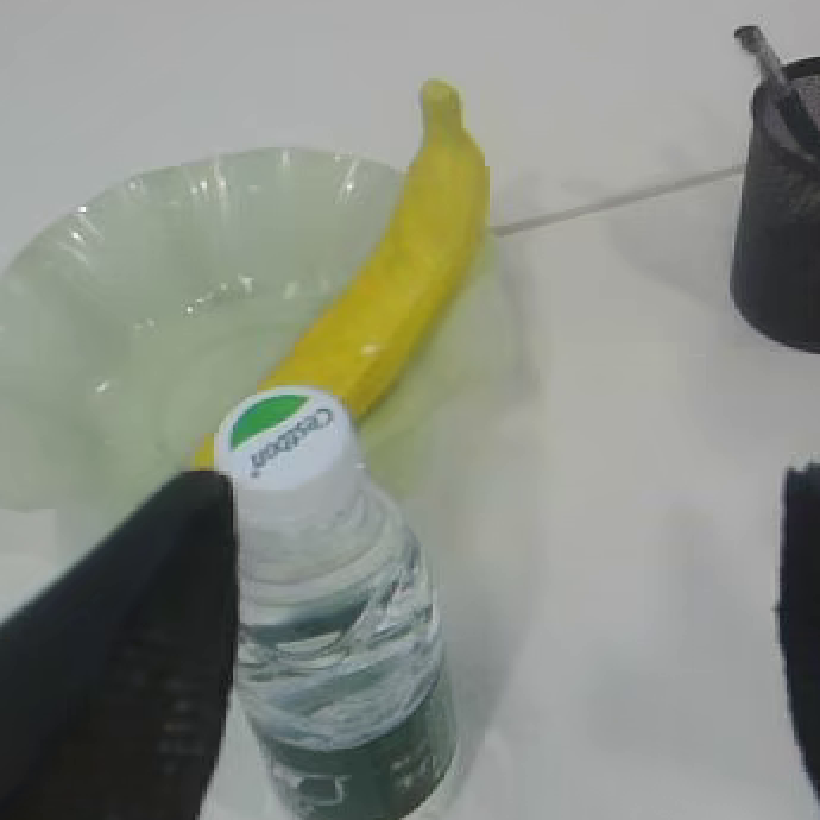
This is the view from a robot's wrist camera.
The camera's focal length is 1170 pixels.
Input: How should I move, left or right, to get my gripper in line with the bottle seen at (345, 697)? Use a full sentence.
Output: For alignment with the bottle seen at (345, 697), the direction of travel is left.
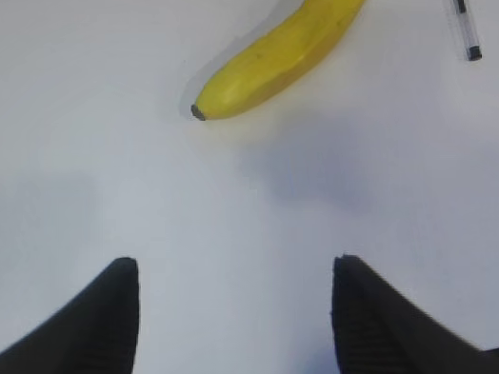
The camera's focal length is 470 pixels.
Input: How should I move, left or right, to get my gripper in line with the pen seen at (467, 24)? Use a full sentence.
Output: For alignment with the pen seen at (467, 24), the direction of travel is right.
